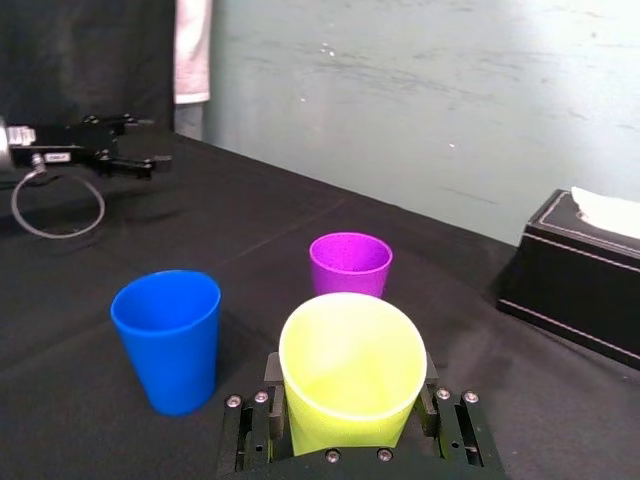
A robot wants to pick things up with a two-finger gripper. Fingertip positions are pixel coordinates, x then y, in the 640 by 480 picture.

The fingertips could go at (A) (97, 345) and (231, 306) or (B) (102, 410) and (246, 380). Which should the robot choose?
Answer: A

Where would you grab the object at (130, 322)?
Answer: [[101, 351], [238, 321]]

